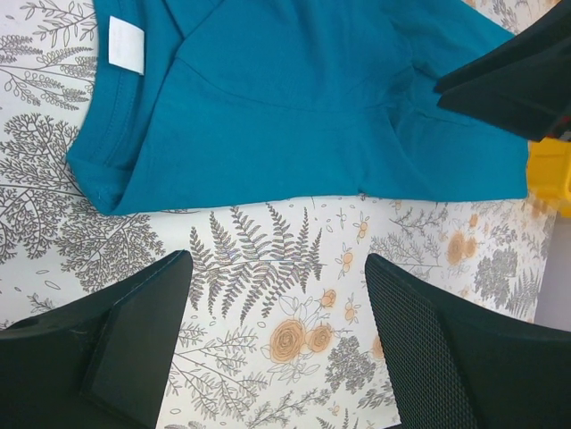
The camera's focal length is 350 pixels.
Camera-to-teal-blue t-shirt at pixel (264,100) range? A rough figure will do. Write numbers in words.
twenty-seven centimetres
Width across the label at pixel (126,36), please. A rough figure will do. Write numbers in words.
two centimetres
